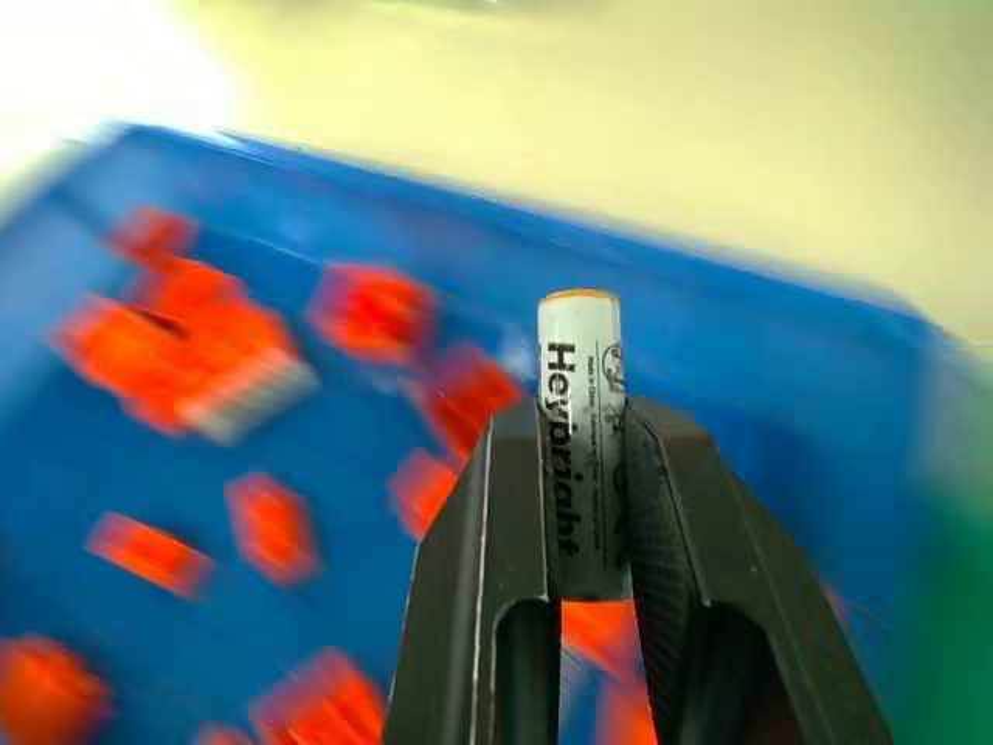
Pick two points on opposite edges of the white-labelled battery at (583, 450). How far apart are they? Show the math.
Real size ≈ 4.5 cm
Edge pixels: (579, 290), (587, 599)
Apparent size = √((587 − 579)² + (599 − 290)²) = 309 px
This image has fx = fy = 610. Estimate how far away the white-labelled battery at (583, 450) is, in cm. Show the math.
Depth = focal length × real size ÷ apparent size = 610 × 4.5 ÷ 309 = 8.9 cm
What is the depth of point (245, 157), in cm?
22.9
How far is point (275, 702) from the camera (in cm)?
18.1
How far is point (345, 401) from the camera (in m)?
0.23
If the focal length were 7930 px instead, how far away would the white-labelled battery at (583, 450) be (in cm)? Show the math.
Depth = focal length × real size ÷ apparent size = 7930 × 4.5 ÷ 309 = 115.5 cm
